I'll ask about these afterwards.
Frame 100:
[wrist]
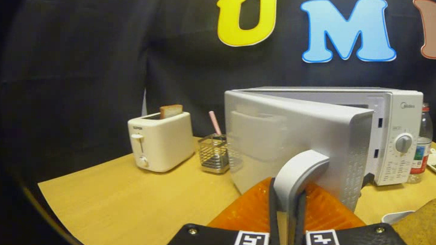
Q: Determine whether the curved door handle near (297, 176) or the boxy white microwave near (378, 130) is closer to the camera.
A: The curved door handle
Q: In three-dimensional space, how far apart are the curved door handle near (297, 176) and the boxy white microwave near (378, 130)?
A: 11.8 inches
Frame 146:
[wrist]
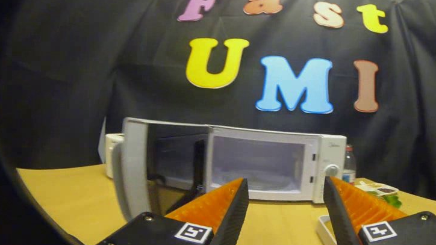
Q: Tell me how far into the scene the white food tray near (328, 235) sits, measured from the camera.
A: 9.8 inches
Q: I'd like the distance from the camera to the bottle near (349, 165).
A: 17.7 inches
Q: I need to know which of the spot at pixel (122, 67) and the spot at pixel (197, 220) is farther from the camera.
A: The spot at pixel (122, 67)
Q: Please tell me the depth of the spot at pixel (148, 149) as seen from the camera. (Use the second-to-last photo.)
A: 20.2 inches
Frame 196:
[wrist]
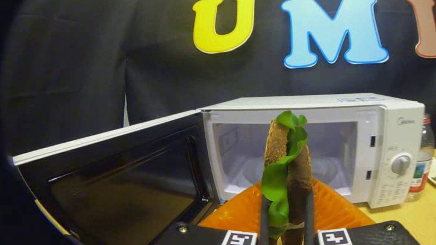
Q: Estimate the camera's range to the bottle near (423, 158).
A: 7.6 inches
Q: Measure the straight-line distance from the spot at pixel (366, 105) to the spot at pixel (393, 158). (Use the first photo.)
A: 5.4 inches
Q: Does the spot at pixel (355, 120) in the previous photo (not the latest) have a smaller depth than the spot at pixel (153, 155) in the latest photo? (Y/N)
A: N
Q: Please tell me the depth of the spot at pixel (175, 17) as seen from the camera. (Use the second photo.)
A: 40.8 inches
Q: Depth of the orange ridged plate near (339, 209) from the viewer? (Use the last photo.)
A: 3.2 inches
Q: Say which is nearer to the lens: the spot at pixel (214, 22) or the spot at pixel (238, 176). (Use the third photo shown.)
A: The spot at pixel (238, 176)
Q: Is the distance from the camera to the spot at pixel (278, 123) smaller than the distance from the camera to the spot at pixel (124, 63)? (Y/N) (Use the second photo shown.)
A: Y
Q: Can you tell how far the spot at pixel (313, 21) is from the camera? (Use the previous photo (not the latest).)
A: 33.0 inches
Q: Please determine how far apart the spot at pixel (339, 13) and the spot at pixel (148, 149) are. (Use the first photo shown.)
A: 31.7 inches
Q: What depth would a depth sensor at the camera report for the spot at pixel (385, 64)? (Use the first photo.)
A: 17.8 inches
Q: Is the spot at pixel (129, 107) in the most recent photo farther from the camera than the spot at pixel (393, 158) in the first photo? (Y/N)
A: Y
